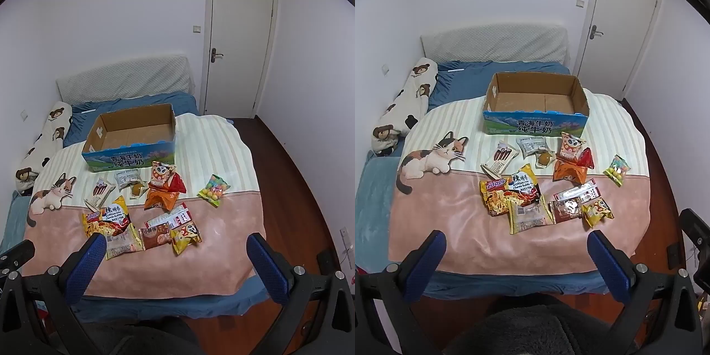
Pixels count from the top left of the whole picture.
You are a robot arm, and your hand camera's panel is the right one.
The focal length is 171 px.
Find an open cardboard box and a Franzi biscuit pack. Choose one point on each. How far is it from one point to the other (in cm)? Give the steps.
Open cardboard box: pixel (535, 102), depth ≈ 67.8 cm
Franzi biscuit pack: pixel (498, 160), depth ≈ 55.1 cm
Difference across the image ≈ 30.6 cm
Depth difference = 67.8 - 55.1 = 12.7 cm
Total distance = √(difference across the image² + depth difference²) = √(30.6² + 12.7²) = 33.1 cm
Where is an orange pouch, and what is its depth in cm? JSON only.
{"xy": [569, 173], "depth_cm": 52.7}
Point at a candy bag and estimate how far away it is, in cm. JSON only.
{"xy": [618, 169], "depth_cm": 51.6}
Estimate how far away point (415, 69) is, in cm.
119.3
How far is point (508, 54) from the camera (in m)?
1.533
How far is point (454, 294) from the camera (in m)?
0.600
